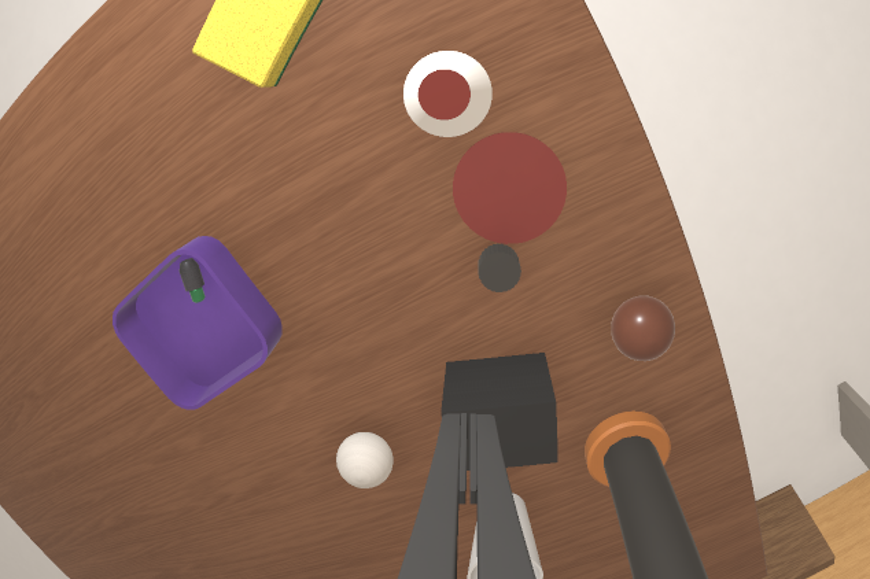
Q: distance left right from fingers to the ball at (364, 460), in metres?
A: 0.098 m left, more or less.
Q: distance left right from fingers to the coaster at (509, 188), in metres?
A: 0.032 m right, more or less.
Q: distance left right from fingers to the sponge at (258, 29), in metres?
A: 0.161 m left, more or less.
